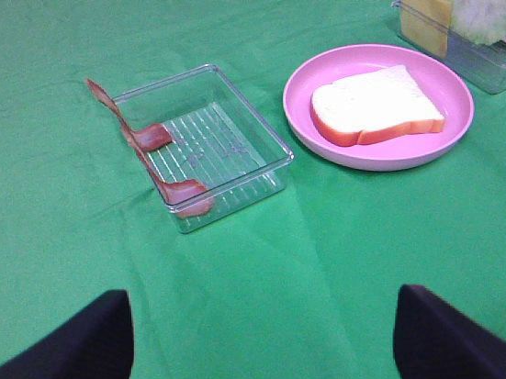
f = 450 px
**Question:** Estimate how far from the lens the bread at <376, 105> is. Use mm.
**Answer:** about 514 mm

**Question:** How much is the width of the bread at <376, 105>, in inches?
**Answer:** about 5.2 in

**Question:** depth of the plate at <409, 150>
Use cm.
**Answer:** about 49.8 cm

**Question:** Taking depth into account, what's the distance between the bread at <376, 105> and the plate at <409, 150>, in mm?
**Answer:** about 63 mm

